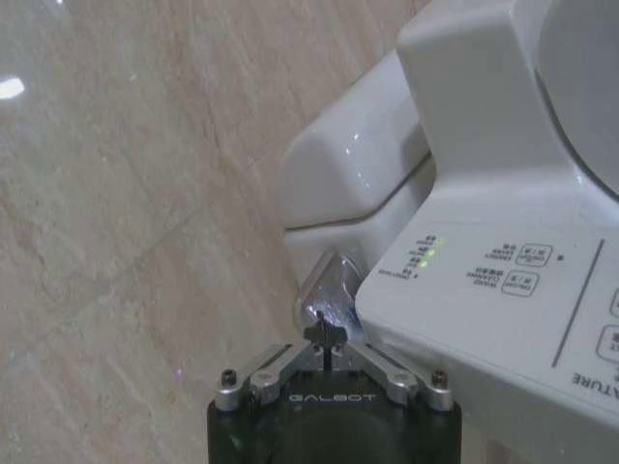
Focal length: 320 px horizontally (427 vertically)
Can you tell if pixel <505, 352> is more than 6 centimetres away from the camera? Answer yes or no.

Yes.

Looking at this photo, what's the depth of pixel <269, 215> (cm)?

38.0 centimetres.

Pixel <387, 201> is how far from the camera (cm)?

23.0 centimetres.

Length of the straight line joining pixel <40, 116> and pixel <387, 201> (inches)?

12.0 inches.

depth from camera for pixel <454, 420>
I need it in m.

0.112 metres.

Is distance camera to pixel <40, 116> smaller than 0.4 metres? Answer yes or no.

Yes.

